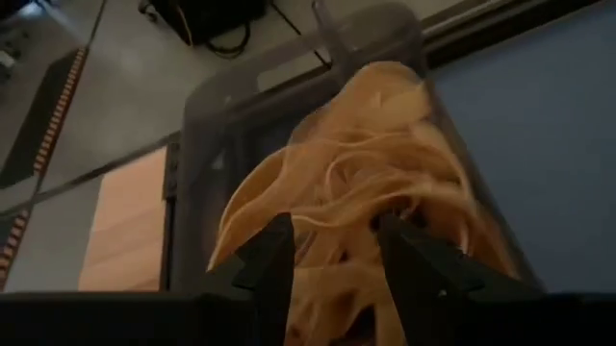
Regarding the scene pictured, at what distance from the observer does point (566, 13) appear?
0.213 meters

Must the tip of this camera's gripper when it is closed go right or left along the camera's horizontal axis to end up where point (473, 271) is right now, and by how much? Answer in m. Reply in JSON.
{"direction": "right", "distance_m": 0.025}

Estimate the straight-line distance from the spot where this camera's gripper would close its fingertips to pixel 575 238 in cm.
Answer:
13.2

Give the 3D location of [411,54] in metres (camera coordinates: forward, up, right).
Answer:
(0.230, 0.091, 0.075)

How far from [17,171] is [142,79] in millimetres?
1145

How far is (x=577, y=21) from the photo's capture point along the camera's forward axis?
8.19 inches

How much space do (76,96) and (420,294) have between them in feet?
10.137

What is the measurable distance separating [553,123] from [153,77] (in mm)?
2367

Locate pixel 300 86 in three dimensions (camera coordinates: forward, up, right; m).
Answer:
(0.243, 0.070, -0.008)

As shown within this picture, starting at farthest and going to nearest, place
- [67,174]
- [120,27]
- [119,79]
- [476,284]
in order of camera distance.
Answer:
[120,27], [119,79], [67,174], [476,284]

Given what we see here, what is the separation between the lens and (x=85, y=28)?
3.007 meters

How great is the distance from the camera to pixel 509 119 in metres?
0.195

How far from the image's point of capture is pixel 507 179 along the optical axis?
18.0cm

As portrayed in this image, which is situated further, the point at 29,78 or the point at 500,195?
the point at 29,78

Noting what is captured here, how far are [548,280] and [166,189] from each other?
0.257 m

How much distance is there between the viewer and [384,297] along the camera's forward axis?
0.135m

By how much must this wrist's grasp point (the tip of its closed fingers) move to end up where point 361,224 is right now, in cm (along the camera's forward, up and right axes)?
(2.6, -0.2, 1.2)

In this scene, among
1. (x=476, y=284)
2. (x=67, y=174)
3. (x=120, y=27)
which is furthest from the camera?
(x=120, y=27)

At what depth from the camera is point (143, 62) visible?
7.408 ft

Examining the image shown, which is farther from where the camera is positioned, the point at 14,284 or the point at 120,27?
the point at 120,27

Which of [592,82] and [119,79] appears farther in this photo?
[119,79]

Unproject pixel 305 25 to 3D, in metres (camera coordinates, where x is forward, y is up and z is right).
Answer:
(1.721, 0.836, -0.027)

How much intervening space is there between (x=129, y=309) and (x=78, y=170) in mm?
2395

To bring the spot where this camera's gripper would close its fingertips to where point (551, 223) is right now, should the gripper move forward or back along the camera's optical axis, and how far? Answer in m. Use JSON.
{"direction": "forward", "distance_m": 0.052}

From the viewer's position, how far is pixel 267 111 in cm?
25.6

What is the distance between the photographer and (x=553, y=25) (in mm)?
213

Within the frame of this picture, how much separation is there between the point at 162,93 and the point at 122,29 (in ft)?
4.049
